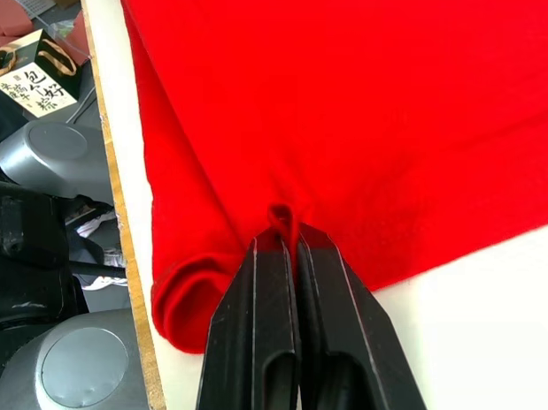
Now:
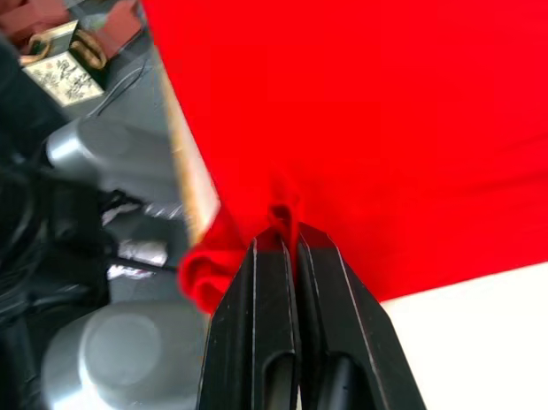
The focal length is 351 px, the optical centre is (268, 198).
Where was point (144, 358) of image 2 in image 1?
[109, 371]
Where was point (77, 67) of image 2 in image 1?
[46, 78]
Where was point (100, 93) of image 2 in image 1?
[73, 102]
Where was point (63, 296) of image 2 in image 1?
[17, 313]
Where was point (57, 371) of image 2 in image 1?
[14, 396]
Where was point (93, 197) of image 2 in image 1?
[48, 205]
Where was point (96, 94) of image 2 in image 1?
[68, 103]
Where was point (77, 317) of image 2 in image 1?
[37, 335]
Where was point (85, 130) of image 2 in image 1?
[34, 135]
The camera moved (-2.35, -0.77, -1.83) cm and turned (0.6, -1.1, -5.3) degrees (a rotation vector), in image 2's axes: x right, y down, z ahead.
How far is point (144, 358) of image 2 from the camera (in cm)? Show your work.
Match in image 1: (109, 371)
Lens distortion: small
Corrected for the turn = (109, 371) rotated by (-0.6, 1.1, 5.3) degrees = (101, 359)
Parallax in x = 101 − 144 = -43 px
Pixels from centre = 101 − 268 = -167 px
Depth = (focal length × move right − pixels from centre × move ahead) / parallax = (351 × (-2.35) − (-167) × (-1.83)) / (-43) = (-824.85 − 305.61) / (-43) = -1130.46 / (-43) = 26.3 cm
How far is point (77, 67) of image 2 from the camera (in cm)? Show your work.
Match in image 1: (46, 78)
Lens distortion: small
Corrected for the turn = (46, 78) rotated by (-0.6, 1.1, 5.3) degrees = (68, 64)
Parallax in x = 68 − 77 = -9 px, too small to triangulate
Depth by eye ≈ 124.6 cm
